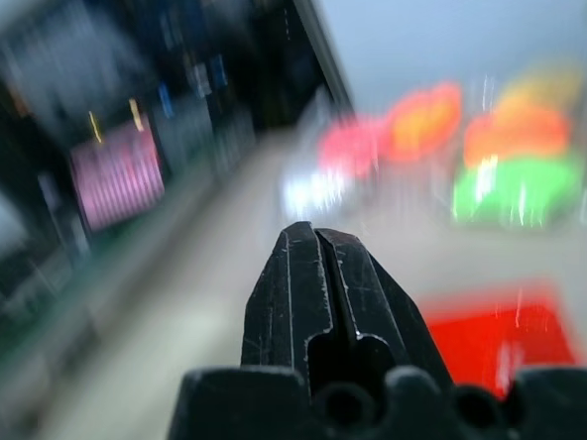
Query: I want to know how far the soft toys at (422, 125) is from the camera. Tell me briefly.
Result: Roughly 0.460 meters from the viewpoint.
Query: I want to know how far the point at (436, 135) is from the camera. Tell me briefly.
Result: Roughly 0.439 meters from the viewpoint.
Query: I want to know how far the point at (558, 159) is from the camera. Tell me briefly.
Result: Roughly 0.317 meters from the viewpoint.
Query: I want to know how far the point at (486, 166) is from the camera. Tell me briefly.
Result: Roughly 0.339 meters from the viewpoint.
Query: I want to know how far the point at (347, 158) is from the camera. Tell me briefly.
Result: Roughly 0.457 meters from the viewpoint.
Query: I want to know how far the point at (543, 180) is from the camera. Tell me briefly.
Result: Roughly 0.316 meters from the viewpoint.
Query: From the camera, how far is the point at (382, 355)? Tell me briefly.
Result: I'd say 0.060 meters.
